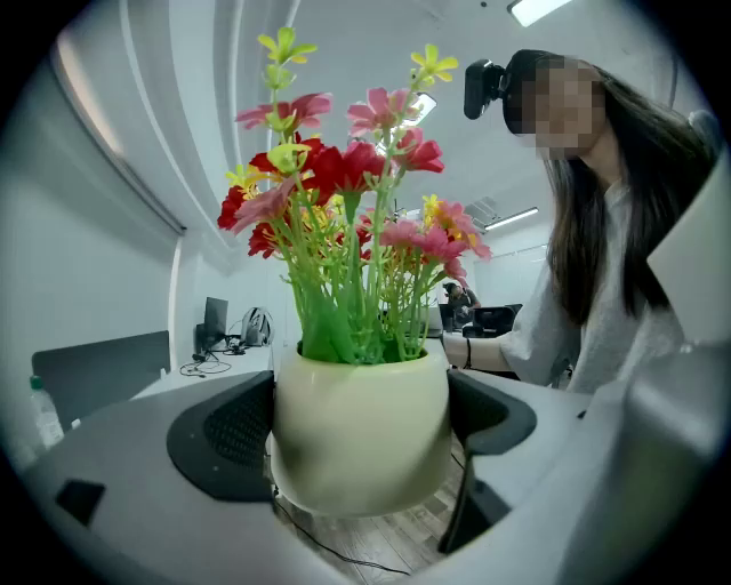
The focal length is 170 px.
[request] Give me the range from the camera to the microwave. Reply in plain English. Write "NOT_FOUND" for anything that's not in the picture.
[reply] NOT_FOUND
[request] Which of these is closer to the viewer: the pot or the point at (206, 312)? Reply in plain English. Write "NOT_FOUND" for anything that's not in the picture.
[reply] For the pot versus the point at (206, 312), closer to the camera is the pot.
[request] The point at (337, 355) nearer to the lens than the point at (281, 327)?
[reply] yep
[request] Depth to the point at (396, 344), please. Reply in plain English.
[reply] The point at (396, 344) has a depth from the camera of 81 mm.
